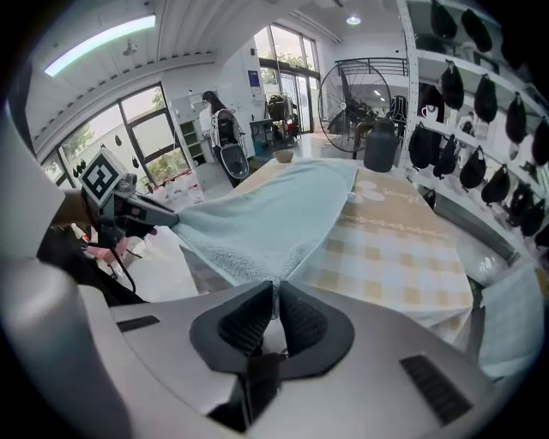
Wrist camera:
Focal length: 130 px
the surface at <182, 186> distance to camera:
222.8 centimeters
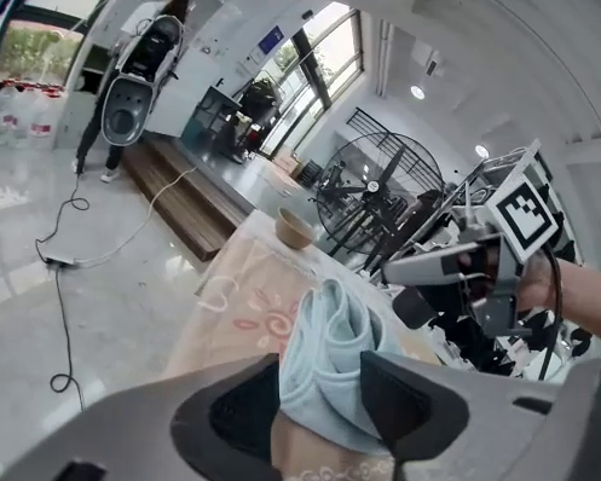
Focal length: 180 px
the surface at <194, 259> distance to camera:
120.5 centimeters
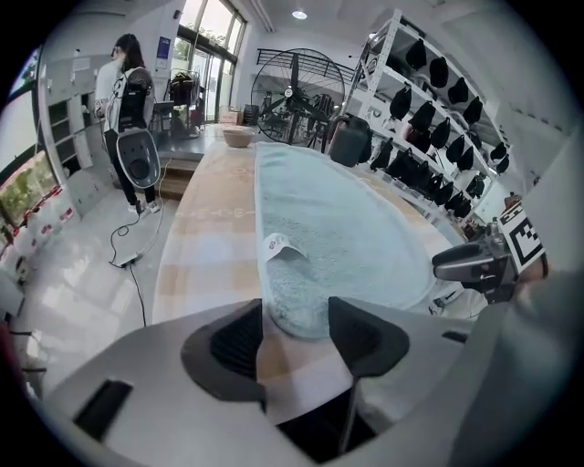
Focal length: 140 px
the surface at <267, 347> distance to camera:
8.6 centimeters
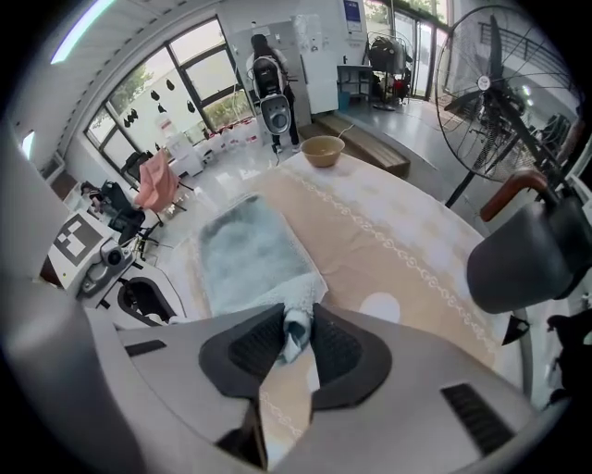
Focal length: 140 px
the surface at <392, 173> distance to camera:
117.9 centimeters
